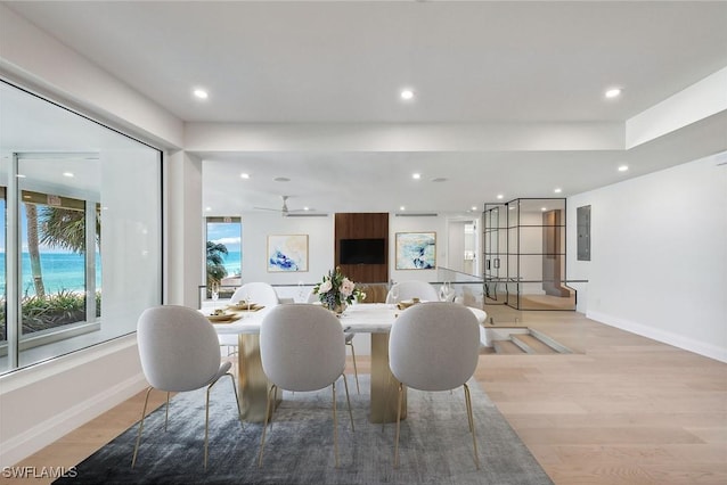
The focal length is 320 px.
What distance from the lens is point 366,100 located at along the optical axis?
290 centimetres

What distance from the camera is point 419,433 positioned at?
2238 mm

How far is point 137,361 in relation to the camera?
2.97 m

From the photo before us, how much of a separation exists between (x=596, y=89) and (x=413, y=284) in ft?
7.86

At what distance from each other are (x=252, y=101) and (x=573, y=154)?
3447 mm

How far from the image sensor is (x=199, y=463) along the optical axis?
6.28 feet

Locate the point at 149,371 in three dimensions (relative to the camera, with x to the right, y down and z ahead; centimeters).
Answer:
(-125, 76, 187)

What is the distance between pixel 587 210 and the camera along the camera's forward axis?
621 cm

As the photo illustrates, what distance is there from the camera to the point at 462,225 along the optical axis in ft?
33.5

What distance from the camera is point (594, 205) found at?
5983 mm

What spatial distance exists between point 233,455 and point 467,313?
5.56 ft

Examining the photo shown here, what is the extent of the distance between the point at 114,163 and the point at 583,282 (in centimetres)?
755

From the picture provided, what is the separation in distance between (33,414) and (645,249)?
700cm

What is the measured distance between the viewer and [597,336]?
476 centimetres

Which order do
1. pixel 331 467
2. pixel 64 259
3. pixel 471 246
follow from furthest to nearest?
1. pixel 471 246
2. pixel 64 259
3. pixel 331 467

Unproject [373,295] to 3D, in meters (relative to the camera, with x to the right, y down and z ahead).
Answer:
(0.16, 0.86, 5.19)

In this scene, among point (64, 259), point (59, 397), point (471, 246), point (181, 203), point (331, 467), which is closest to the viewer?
point (331, 467)

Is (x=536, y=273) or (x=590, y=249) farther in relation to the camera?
(x=536, y=273)

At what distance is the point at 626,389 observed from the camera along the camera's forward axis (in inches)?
117

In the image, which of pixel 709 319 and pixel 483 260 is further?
pixel 483 260

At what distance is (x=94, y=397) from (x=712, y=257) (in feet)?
21.5

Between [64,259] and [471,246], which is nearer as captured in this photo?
[64,259]

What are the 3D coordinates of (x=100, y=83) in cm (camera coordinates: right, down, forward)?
(-198, -120, 241)
